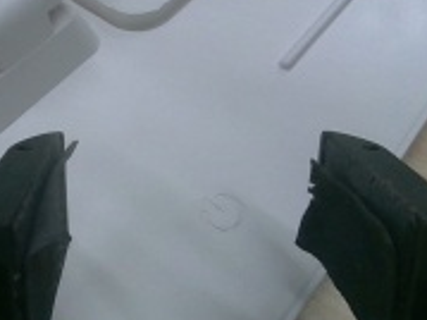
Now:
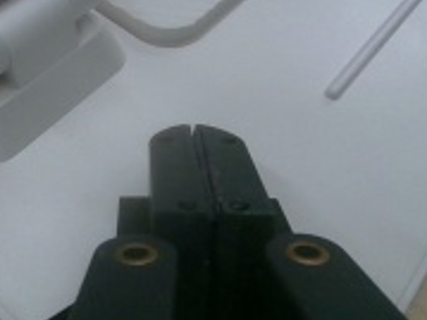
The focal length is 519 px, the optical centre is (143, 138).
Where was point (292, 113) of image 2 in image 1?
[248, 83]
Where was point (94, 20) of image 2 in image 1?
[67, 9]
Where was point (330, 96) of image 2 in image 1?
[283, 67]
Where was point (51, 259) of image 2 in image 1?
hidden
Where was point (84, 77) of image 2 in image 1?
[61, 61]
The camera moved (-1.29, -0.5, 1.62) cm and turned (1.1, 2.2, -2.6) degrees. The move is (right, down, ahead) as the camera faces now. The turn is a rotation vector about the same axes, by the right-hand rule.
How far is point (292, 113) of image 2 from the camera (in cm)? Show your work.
Match in image 1: (248, 83)
Lens distortion: small
Without the rotation = (248, 83) rotated by (-1.1, -2.2, 2.6) degrees = (229, 98)
Disparity in x = 229 - 292 = -63 px
Pixels from centre = 229 - 143 = 86 px
Depth = (focal length * move right - pixels from centre * move ahead) / disparity = (519 * (-1.29) - 86 * 1.62) / (-63) = (-669.51 - 139.32) / (-63) = -808.83 / (-63) = 12.8 cm
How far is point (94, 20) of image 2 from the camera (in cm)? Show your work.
Match in image 1: (67, 9)
Lens distortion: small
Without the rotation = (67, 9) rotated by (-1.1, -2.2, 2.6) degrees = (53, 15)
Disparity in x = 53 - 94 = -41 px
Pixels from centre = 53 - 143 = -90 px
Depth = (focal length * move right - pixels from centre * move ahead) / disparity = (519 * (-1.29) - (-90) * 1.62) / (-41) = (-669.51 - (-145.8)) / (-41) = -523.71 / (-41) = 12.8 cm
